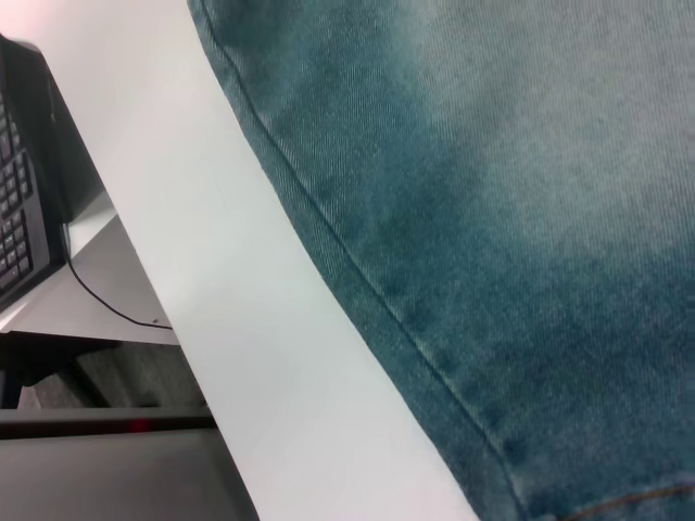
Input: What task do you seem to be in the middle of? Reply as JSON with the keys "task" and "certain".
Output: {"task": "handling or inspecting a denim garment laid on a table", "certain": false}
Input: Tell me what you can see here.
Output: A faded blue denim garment with stitched seams lies on a white surface, with part of a black keyboard and a thin dark cable off to the left.
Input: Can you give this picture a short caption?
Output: Blue denim on a white table
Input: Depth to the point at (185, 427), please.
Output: Depth: 77 cm.
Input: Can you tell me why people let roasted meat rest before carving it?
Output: Resting helps the meat hold on to its juices when it's cut.
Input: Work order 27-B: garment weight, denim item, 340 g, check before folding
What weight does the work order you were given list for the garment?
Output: 340 g
